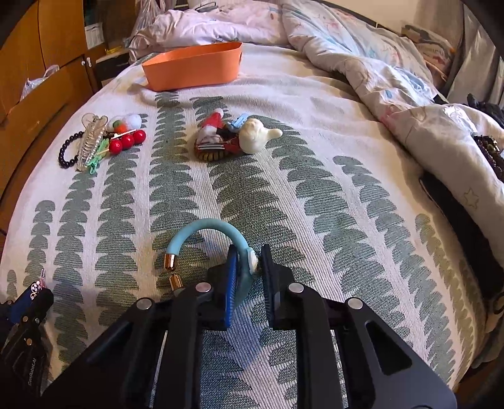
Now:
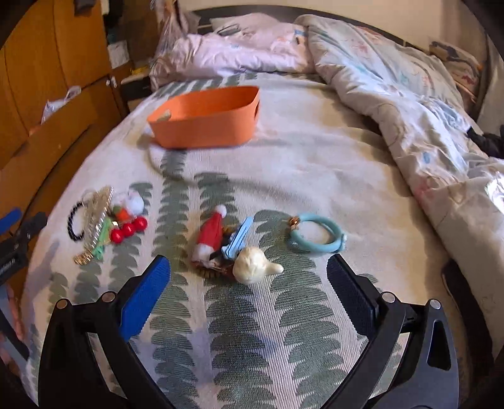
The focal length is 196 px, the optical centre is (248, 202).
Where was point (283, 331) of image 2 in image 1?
[293, 185]
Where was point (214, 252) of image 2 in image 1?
[219, 129]
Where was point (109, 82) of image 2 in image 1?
[84, 62]
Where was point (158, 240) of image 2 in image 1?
[157, 145]
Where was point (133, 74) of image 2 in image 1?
[108, 53]
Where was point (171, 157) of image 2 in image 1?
[164, 93]
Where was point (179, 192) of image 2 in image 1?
[175, 114]
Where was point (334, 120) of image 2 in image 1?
[306, 72]
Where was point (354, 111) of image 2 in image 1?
[323, 70]
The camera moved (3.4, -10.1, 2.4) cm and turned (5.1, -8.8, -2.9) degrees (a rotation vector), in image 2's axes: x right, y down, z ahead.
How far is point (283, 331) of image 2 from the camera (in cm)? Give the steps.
Same point in image 1: (293, 185)
Lens distortion: too large to triangulate
Depth by eye ≈ 13.0 cm
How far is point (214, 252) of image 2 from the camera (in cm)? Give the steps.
Same point in image 1: (219, 129)
Lens distortion: small
With the camera's turn undone = (219, 129) rotated by (-5.1, 8.8, 2.9) degrees = (253, 148)
Parallax in y = 148 - 252 = -104 px
Pixels from centre = 148 - 202 = -54 px
Depth = (focal length · move down - pixels from centre · move ahead) / parallax = (196 · (-10.1) - (-54) · 2.4) / (-104) = (-1979.6 - (-129.6)) / (-104) = -1850 / (-104) = 17.8 cm
